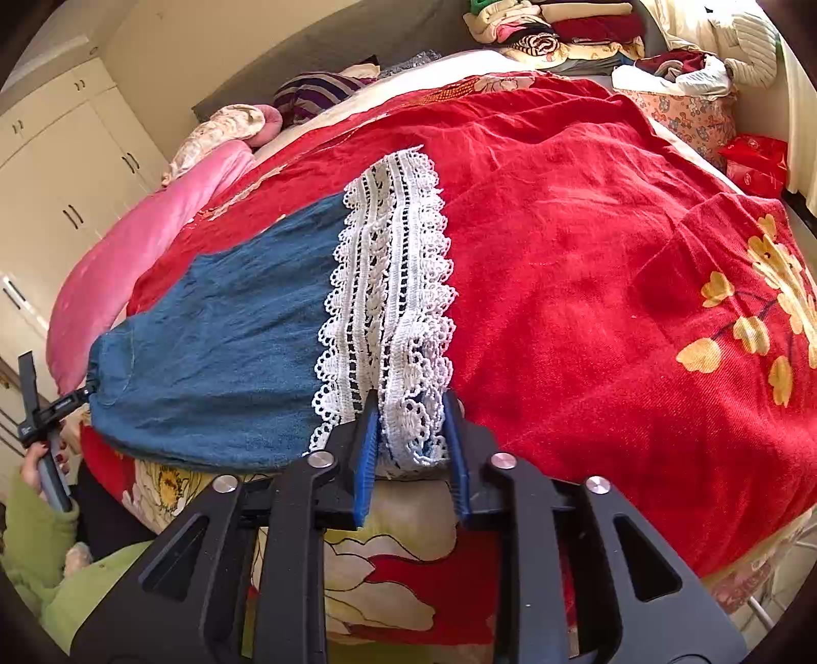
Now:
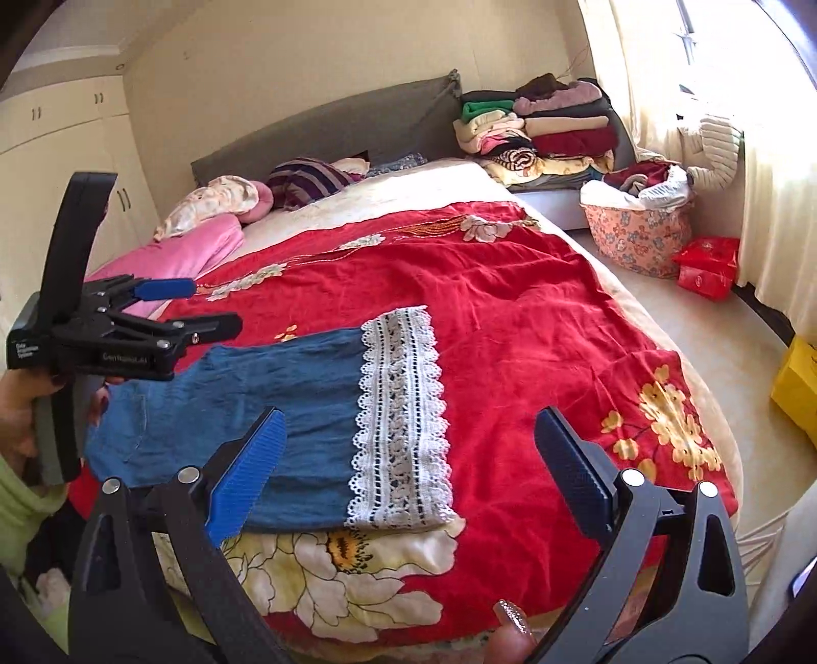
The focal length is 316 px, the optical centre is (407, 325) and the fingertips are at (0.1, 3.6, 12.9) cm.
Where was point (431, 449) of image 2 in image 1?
[412, 337]
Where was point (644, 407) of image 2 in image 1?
[759, 269]
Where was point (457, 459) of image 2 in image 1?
[471, 351]
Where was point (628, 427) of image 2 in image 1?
[746, 298]
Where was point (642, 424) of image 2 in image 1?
[765, 295]
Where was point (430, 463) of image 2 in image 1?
[407, 365]
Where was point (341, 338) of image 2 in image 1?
[321, 207]
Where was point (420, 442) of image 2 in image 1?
[399, 326]
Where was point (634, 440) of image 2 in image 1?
[761, 320]
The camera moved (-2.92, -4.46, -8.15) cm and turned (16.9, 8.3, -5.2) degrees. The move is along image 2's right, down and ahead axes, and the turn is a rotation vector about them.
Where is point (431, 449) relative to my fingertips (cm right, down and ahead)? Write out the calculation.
In image 1: (412, 337)
Lens distortion: small
Without the rotation = (412, 337) rotated by (-16.9, -8.3, 5.2) degrees = (359, 433)
Disparity in x = 359 − 431 = -72 px
Pixels from centre = 359 − 407 = -48 px
Depth = (focal length × move right − pixels from centre × move ahead) / disparity = (316 × (-2.92) − (-48) × (-8.15)) / (-72) = (-922.72 − 391.2) / (-72) = -1313.92 / (-72) = 18.2 cm
Right of the camera ≈ 1.5 cm
Down from the camera ≈ 7.6 cm
From the fingertips = (right, down, depth) − fingertips = (1.5, 7.6, 18.2) − (0.1, 3.6, 12.9) = (1.4, 4.0, 5.3) cm
Between the fingers? no
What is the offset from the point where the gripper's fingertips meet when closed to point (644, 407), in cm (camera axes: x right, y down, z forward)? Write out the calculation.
In image 1: (759, 269)
Lens distortion: too large to triangulate
Depth ≈ 16.7 cm
Right of the camera ≈ 16.3 cm
Down from the camera ≈ 5.7 cm
From the fingertips = (right, down, depth) − fingertips = (16.3, 5.7, 16.7) − (0.1, 3.6, 12.9) = (16.2, 2.1, 3.8) cm
Between the fingers? no
